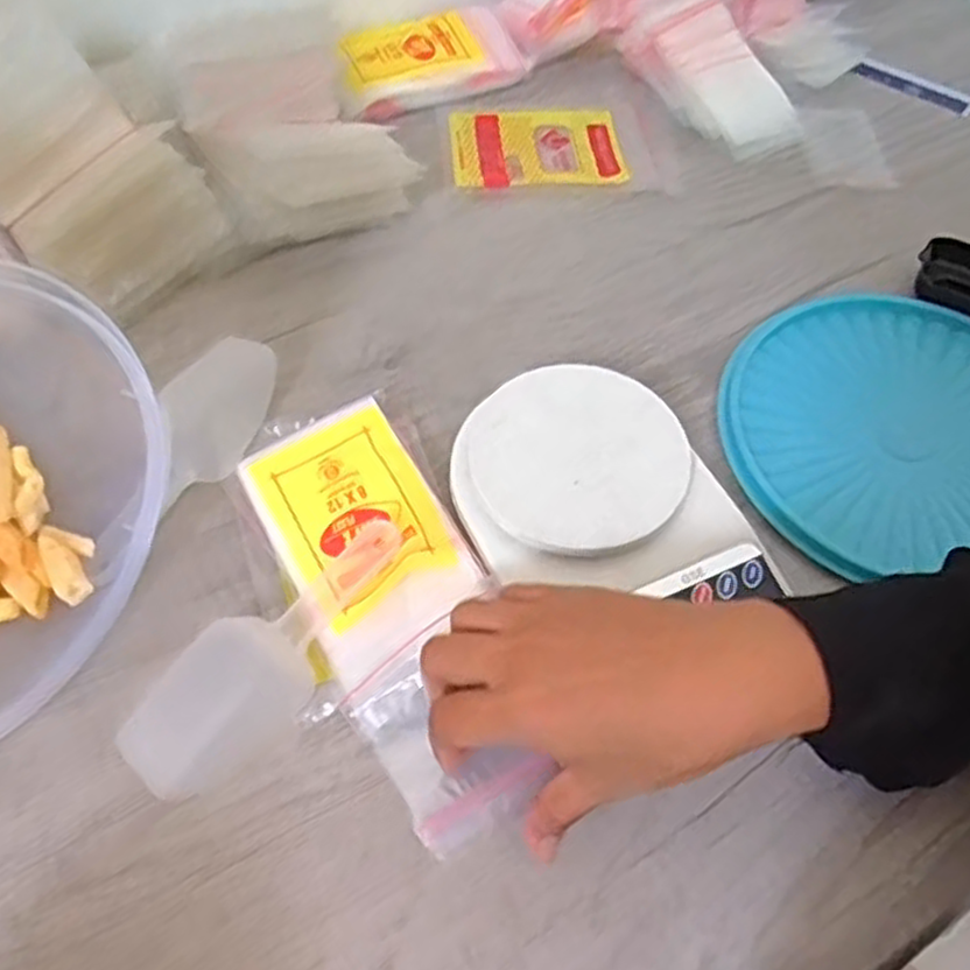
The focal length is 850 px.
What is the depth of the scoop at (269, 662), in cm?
39.8
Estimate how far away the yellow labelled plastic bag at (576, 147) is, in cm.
62.7
